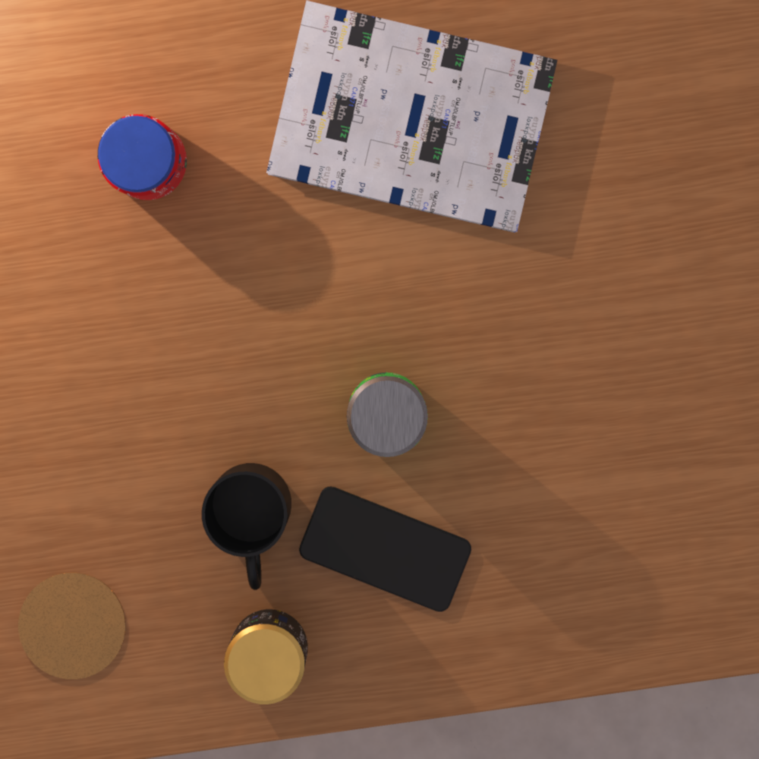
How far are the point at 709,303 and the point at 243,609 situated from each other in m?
0.535

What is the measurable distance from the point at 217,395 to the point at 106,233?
0.617 feet

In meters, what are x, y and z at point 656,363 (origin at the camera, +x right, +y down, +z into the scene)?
(0.265, -0.016, 2.186)

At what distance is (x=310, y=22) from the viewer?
214.5 cm

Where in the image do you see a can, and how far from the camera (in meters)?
(386, 414), 2.077 meters

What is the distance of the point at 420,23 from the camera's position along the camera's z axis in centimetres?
217.4

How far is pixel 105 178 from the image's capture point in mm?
2089

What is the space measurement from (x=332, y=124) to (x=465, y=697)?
22.23 inches

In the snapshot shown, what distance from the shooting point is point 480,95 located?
7.047ft

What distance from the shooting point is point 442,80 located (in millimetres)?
2148

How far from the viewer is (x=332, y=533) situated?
7.162ft

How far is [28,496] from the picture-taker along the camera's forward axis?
7.184 ft

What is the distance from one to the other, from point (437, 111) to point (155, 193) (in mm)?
278

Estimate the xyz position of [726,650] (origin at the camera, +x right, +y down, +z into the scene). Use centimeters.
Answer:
(33.5, 26.1, 219.6)

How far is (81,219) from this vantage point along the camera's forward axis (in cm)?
218.0
